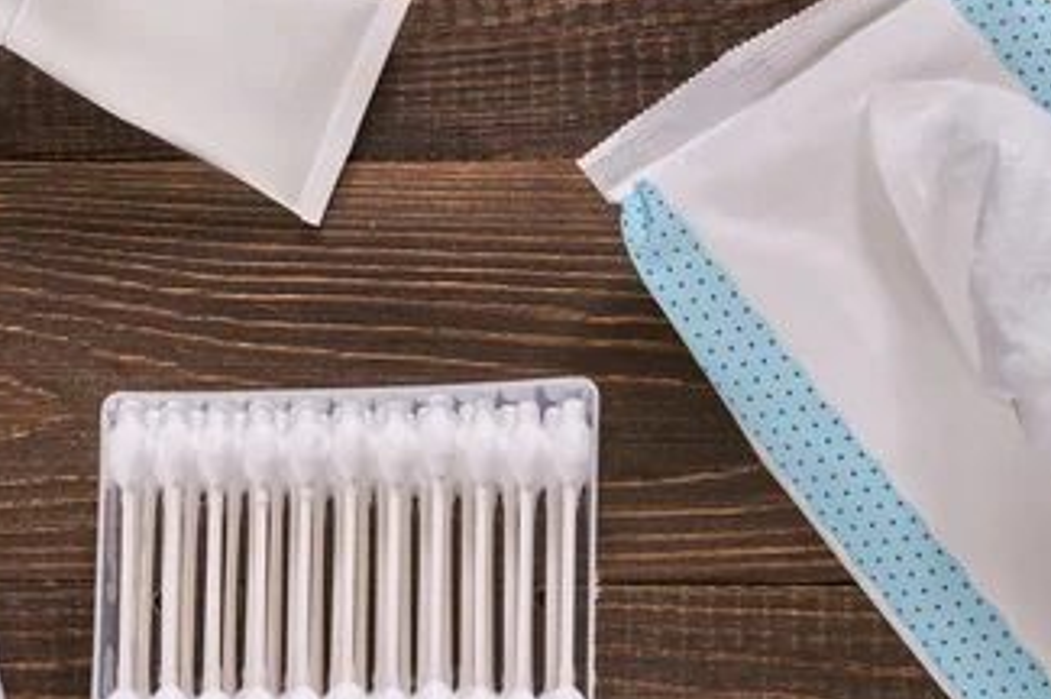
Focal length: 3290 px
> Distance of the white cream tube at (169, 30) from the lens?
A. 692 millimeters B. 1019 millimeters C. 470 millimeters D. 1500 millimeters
A
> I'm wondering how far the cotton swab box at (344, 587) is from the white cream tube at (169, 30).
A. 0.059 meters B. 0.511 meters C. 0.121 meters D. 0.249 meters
C
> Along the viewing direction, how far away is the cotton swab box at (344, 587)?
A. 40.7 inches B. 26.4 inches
B
